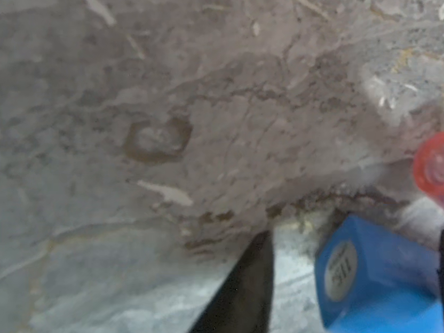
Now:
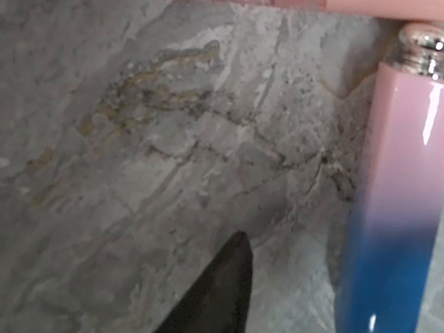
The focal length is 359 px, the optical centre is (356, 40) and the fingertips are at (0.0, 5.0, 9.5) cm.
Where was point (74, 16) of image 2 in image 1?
[336, 126]
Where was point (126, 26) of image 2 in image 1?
[364, 155]
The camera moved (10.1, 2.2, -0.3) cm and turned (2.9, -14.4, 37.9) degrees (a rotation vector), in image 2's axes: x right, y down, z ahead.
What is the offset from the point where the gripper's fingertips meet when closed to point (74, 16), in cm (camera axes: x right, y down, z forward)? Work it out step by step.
In image 1: (336, 126)
Lens distortion: small
Without the rotation = (336, 126) rotated by (-2.9, 14.4, -37.9) degrees = (488, 112)
Shift in x = 488 − 74 = 414 px
Pixels from centre = 488 − 356 = 132 px
Depth = (focal length × move right − pixels from centre × move ahead) ÷ shift = (359 × 10.1 − 132 × (-0.3)) ÷ 414 = (3625.9 − (-39.6)) ÷ 414 = 3665.5 ÷ 414 = 8.9 cm
Right of the camera = (x − centre x) × depth ÷ focal length = (74 − 356) × 8.9 ÷ 359 = -7.0 cm
Down from the camera = (y − centre y) × depth ÷ focal length = (16 − 40) × 8.9 ÷ 359 = -0.6 cm
From the fingertips = (right, down, depth) − fingertips = (-7.0, -0.6, 8.9) − (0.0, 5.0, 9.5) = (-7.0, -5.6, -0.6) cm
Is that point where the fingertips would close? no
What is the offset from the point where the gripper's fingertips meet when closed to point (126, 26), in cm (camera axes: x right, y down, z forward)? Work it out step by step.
In image 1: (364, 155)
Lens distortion: small
Without the rotation = (364, 155) rotated by (-2.9, 14.4, -37.9) degrees = (533, 120)
Shift in x = 533 − 126 = 407 px
Pixels from centre = 533 − 356 = 177 px
Depth = (focal length × move right − pixels from centre × move ahead) ÷ shift = (359 × 10.1 − 177 × (-0.3)) ÷ 407 = (3625.9 − (-53.1)) ÷ 407 = 3679 ÷ 407 = 9.0 cm
Right of the camera = (x − centre x) × depth ÷ focal length = (126 − 356) × 9.0 ÷ 359 = -5.8 cm
Down from the camera = (y − centre y) × depth ÷ focal length = (26 − 40) × 9.0 ÷ 359 = -0.4 cm
From the fingertips = (right, down, depth) − fingertips = (-5.8, -0.4, 9.0) − (0.0, 5.0, 9.5) = (-5.8, -5.4, -0.5) cm
Is that point where the fingertips would close? no
